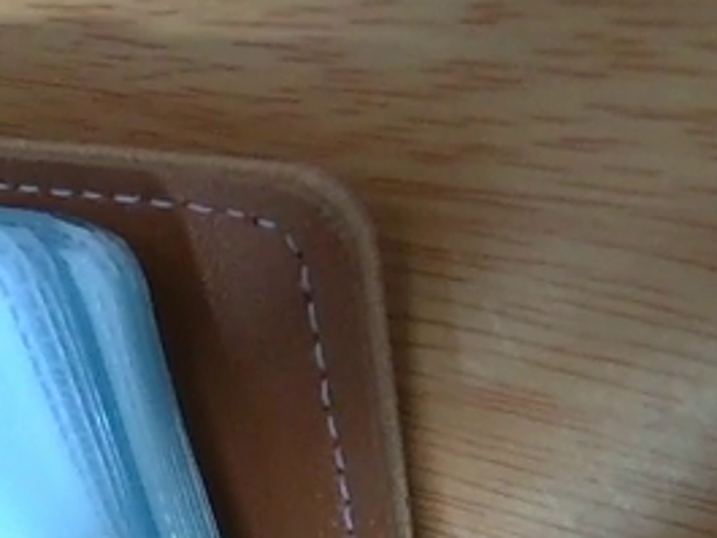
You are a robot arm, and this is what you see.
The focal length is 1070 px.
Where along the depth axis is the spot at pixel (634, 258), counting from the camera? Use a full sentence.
Looking through the camera, the spot at pixel (634, 258) is about 6.4 centimetres away.
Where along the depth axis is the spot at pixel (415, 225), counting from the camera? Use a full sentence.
Looking through the camera, the spot at pixel (415, 225) is about 7.0 centimetres away.
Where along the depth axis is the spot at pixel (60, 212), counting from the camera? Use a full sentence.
Looking through the camera, the spot at pixel (60, 212) is about 8.0 centimetres away.
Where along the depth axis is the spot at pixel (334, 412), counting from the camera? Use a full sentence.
Looking through the camera, the spot at pixel (334, 412) is about 7.6 centimetres away.
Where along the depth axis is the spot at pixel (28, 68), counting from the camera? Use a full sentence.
Looking through the camera, the spot at pixel (28, 68) is about 7.9 centimetres away.
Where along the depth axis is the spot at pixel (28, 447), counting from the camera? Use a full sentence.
Looking through the camera, the spot at pixel (28, 447) is about 8.4 centimetres away.
